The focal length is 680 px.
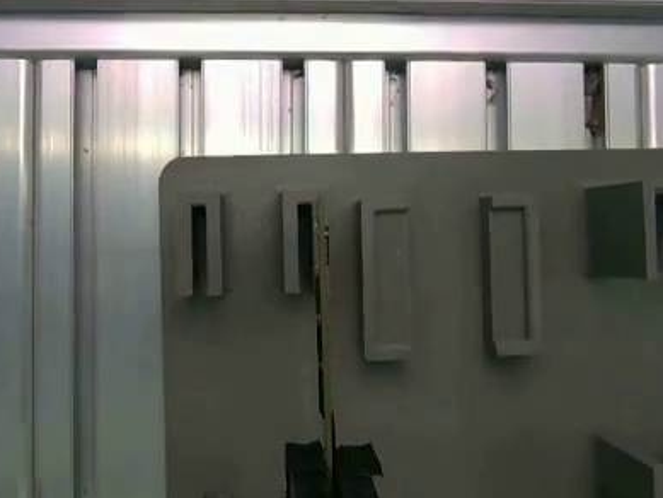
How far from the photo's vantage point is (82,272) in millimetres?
253

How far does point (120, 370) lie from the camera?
0.253 m

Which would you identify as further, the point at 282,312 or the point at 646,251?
the point at 282,312

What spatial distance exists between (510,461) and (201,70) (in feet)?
0.621

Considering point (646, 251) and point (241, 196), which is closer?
point (646, 251)

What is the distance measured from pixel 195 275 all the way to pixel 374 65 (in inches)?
4.21

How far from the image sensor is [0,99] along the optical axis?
0.247 m

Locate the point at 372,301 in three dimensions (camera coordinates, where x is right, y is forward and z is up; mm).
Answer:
(14, 245, -18)

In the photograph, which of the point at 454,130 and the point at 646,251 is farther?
the point at 454,130

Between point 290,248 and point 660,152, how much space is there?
0.496 ft

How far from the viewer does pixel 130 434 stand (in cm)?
25.4

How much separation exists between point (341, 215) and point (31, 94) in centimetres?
12.8

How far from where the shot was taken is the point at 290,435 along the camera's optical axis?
253mm

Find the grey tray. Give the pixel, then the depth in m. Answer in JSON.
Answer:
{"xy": [493, 444], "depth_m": 0.261}

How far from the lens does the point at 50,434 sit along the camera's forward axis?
0.826 ft

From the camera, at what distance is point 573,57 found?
0.887 ft

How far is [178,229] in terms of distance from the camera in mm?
228

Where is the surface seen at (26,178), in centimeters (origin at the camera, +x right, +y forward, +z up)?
(-11.7, 24.9, 2.7)
